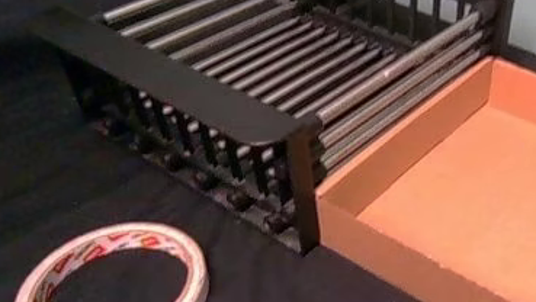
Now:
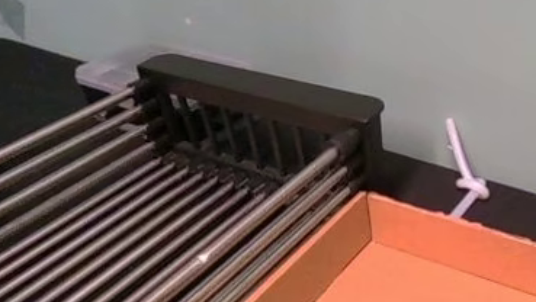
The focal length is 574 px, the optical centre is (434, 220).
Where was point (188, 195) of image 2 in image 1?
[325, 50]
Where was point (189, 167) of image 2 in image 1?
[325, 27]
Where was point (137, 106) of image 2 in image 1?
out of view
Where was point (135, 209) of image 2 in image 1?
[282, 55]
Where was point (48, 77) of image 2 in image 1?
out of view
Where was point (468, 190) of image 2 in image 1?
out of view
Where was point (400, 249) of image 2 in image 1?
[511, 112]
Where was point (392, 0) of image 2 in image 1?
out of view
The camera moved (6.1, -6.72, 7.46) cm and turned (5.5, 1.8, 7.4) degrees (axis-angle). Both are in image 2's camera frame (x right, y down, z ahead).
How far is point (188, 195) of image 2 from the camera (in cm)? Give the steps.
Same point in image 1: (325, 50)
Lens distortion: small
Without the rotation = (325, 50) rotated by (-5.5, -1.8, -7.4) degrees = (292, 124)
Disparity in x = 292 - 188 = 104 px
Pixels from centre = 292 - 434 = -142 px
Depth = (focal length × move right - pixels from centre × move ahead) / disparity = (574 × 6.1 - (-142) × 7.46) / 104 = (3501.4 - (-1059.32)) / 104 = 4560.72 / 104 = 43.9 cm
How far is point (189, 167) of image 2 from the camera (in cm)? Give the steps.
Same point in image 1: (325, 27)
Lens distortion: small
Without the rotation = (325, 27) rotated by (-5.5, -1.8, -7.4) degrees = (289, 102)
Disparity in x = 289 - 189 = 100 px
Pixels from centre = 289 - 434 = -145 px
Depth = (focal length × move right - pixels from centre × move ahead) / disparity = (574 × 6.1 - (-145) × 7.46) / 100 = (3501.4 - (-1081.7)) / 100 = 4583.1 / 100 = 45.8 cm
